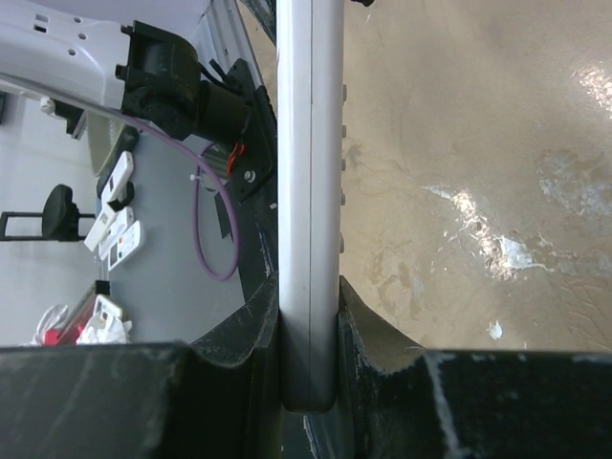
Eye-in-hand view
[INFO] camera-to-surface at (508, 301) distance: 22 cm.
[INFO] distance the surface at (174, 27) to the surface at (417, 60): 50 cm.
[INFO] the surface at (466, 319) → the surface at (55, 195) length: 238 cm.
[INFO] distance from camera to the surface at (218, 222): 47 cm.
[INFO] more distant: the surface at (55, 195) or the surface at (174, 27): The surface at (55, 195).
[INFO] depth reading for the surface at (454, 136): 27 cm.
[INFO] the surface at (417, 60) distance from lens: 30 cm.
